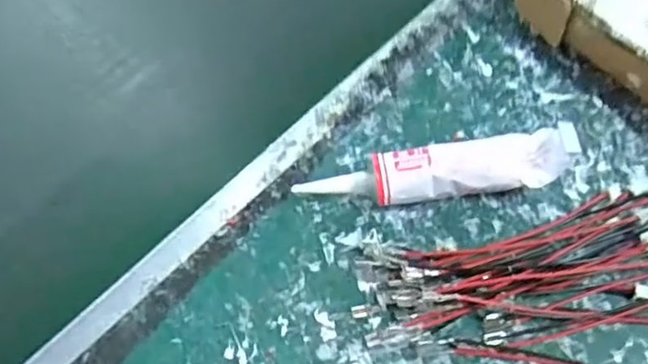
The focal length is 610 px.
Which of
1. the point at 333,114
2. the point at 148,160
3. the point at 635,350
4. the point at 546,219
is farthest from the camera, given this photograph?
the point at 148,160

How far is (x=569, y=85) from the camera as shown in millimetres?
314

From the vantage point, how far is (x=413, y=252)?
290 millimetres

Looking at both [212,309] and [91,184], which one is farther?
[91,184]

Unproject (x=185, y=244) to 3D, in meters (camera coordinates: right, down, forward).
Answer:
(-0.067, 0.032, 0.316)

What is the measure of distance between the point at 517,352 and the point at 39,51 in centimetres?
71.9

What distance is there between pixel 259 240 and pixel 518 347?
0.444 ft

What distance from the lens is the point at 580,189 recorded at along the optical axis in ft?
0.960

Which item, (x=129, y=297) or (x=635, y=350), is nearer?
(x=635, y=350)

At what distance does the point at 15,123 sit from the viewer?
0.848m

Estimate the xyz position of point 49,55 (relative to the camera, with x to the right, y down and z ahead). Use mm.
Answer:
(-331, -152, 813)

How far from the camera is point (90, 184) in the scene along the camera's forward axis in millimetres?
868

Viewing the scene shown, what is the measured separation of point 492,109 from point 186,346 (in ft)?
0.630

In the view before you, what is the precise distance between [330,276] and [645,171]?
167 mm

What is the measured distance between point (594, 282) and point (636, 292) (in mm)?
19

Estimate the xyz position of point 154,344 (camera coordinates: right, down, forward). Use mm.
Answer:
(-78, 78, 298)

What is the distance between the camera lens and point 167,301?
305 mm

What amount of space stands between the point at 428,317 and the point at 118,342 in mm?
148

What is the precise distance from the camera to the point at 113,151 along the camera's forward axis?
85.7cm

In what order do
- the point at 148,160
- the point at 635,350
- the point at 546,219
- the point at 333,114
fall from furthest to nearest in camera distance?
the point at 148,160 → the point at 333,114 → the point at 546,219 → the point at 635,350

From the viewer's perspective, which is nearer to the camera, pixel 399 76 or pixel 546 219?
pixel 546 219

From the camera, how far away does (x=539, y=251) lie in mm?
282

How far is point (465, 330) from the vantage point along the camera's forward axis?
277mm
